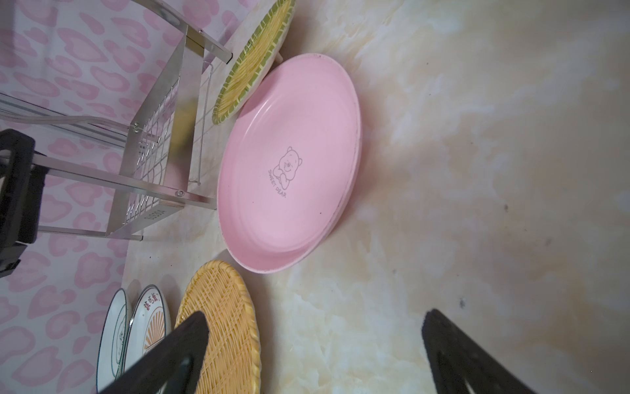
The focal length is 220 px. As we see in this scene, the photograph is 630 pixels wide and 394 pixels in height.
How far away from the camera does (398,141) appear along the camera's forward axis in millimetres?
165

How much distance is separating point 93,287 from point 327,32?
84.4 cm

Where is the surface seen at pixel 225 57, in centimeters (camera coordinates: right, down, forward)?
(-15.9, -23.9, 40.2)

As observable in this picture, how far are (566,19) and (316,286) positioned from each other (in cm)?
21.8

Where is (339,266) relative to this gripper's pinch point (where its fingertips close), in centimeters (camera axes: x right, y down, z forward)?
(2.1, 0.0, 8.2)

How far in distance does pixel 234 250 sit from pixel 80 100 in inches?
28.09

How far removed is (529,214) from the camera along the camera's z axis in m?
0.112

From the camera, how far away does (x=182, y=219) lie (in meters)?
0.406

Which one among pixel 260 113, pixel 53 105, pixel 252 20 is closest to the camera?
pixel 260 113

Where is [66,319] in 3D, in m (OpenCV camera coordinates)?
(-0.639, 0.293, 0.571)

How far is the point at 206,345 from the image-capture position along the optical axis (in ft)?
0.314

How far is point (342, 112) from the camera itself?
202mm

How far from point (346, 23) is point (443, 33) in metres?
0.106

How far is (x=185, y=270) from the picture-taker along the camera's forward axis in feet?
1.174

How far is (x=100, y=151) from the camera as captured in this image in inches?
27.54

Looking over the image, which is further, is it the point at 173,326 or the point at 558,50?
the point at 173,326

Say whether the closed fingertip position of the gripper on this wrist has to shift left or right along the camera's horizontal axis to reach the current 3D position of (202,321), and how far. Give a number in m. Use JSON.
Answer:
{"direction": "left", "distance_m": 0.047}

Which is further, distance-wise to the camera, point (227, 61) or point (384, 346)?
point (227, 61)

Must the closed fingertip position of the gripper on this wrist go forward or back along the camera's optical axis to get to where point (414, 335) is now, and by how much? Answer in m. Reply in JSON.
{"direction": "forward", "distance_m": 0.039}

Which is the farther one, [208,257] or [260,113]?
[208,257]

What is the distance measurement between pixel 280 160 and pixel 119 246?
0.737 m

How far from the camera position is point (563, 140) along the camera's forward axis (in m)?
0.109

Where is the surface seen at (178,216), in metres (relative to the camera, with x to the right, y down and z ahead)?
(-0.258, 0.034, 0.423)

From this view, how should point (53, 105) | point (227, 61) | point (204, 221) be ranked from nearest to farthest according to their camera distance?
point (204, 221) → point (227, 61) → point (53, 105)

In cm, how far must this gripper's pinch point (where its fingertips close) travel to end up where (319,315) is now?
9.4

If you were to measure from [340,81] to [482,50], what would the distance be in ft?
0.329

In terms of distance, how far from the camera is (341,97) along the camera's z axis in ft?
0.665
